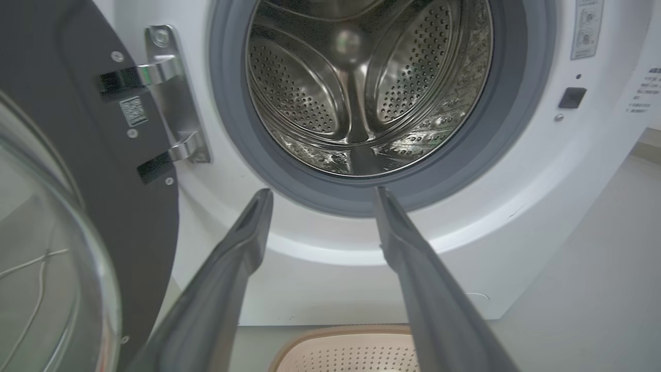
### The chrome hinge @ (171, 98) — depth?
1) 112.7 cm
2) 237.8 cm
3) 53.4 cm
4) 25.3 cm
4) 25.3 cm

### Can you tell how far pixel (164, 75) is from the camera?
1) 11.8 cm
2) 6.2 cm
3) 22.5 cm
3) 22.5 cm

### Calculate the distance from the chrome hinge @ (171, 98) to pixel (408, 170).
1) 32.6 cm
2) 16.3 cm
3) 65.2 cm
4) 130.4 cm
1) 32.6 cm

